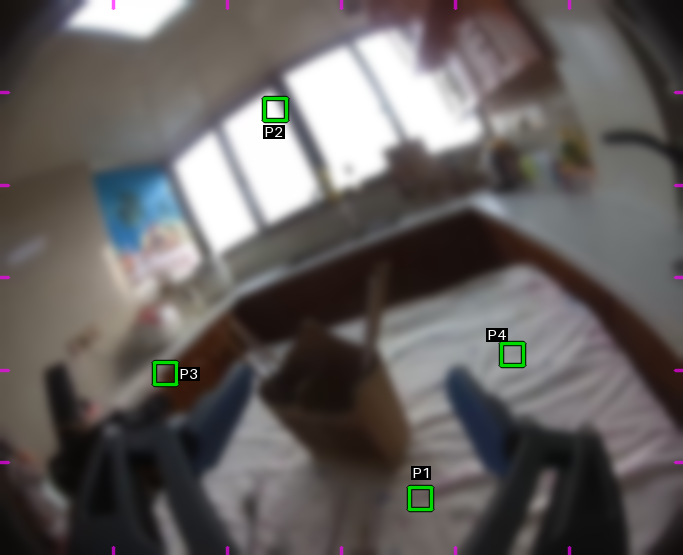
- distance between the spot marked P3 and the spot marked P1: 1167 mm
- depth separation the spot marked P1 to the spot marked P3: 739 mm
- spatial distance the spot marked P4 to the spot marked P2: 2049 mm
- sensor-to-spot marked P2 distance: 1553 mm
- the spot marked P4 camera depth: 307 mm
